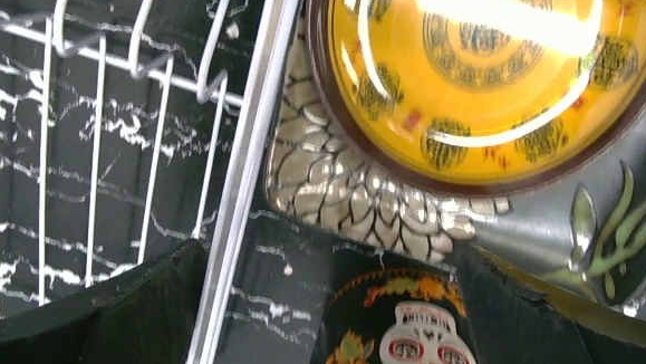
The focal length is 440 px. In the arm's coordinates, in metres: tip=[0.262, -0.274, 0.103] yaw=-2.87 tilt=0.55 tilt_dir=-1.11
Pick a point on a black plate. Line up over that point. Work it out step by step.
Black plate: at (349, 192)
Going straight down, the gripper lands at: (353, 186)
Error right in the image ≈ -0.002 m
Error up in the image ≈ -0.004 m
Image right, in the arm's axes = (cos(yaw), sin(yaw)) = (cos(-2.87), sin(-2.87)) = (-0.963, -0.268)
Image up, in the arm's axes = (-sin(yaw), cos(yaw)) = (0.268, -0.963)
Move = error right * image right + error up * image up = -0.002 * (-0.963, -0.268) + (-0.004) * (0.268, -0.963) = (0.001, 0.004) m
Target = tip + move = (0.262, -0.274) + (0.001, 0.004) = (0.263, -0.270) m
Length of the move = sqrt(0.001^2 + 0.004^2) = 0.004 m
Lined up before the move (within 0.02 m)? 0.004 < 0.02, so yes
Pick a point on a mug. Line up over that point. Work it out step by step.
Mug: at (406, 361)
Going straight down, the gripper lands at: (353, 186)
Error right in the image ≈ 0.029 m
Error up in the image ≈ -0.056 m
Image right, in the arm's axes = (cos(yaw), sin(yaw)) = (cos(-2.87), sin(-2.87)) = (-0.963, -0.268)
Image up, in the arm's axes = (-sin(yaw), cos(yaw)) = (0.268, -0.963)
Move = error right * image right + error up * image up = 0.029 * (-0.963, -0.268) + (-0.056) * (0.268, -0.963) = (-0.043, 0.046) m
Target = tip + move = (0.262, -0.274) + (-0.043, 0.046) = (0.219, -0.228) m
Length of the move = sqrt((-0.043)^2 + 0.046^2) = 0.063 m
Lined up before the move (within 0.02 m)? 0.063 >= 0.02, so no
